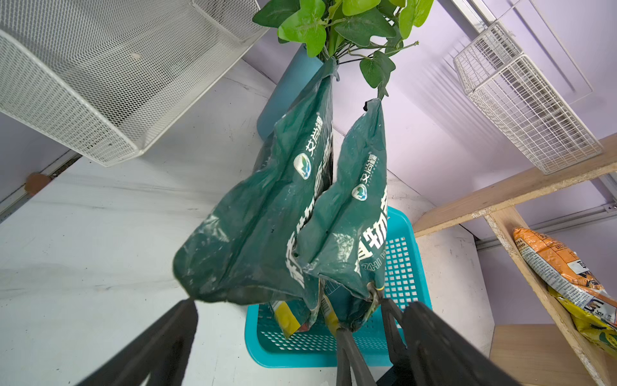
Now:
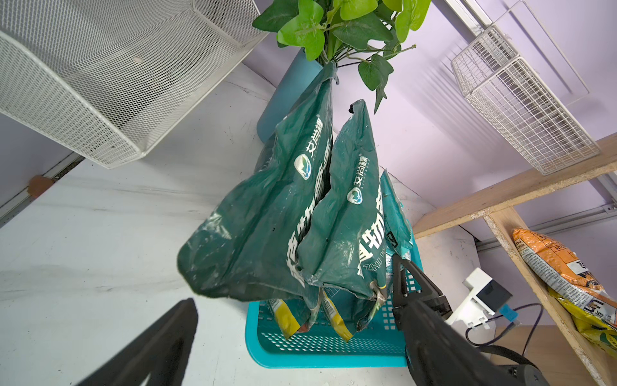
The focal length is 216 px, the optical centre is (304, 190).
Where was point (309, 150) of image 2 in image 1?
[309, 148]
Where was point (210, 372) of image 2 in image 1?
[210, 371]
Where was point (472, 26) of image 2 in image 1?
[476, 22]
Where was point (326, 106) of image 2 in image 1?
[326, 103]
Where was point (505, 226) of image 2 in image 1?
[505, 225]
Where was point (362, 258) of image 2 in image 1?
[360, 256]
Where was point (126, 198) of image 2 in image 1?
[124, 196]
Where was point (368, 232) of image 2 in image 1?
[370, 230]
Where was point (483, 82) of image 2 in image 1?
[486, 80]
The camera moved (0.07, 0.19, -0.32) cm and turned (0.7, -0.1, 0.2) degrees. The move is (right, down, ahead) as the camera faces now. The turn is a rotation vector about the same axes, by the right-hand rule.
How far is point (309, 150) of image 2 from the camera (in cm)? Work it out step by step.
In image 1: (309, 148)
Lens distortion: small
With the camera's turn undone = (309, 148) rotated by (-0.7, 0.1, -0.2) degrees = (309, 151)
Parallax in y = 151 - 150 = 1 px, too small to triangulate
Estimated depth ≈ 19.7 cm
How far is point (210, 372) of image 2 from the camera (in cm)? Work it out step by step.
In image 1: (210, 371)
Lens distortion: small, but non-square pixels can throw off triangulation
Estimated depth ≈ 28.6 cm
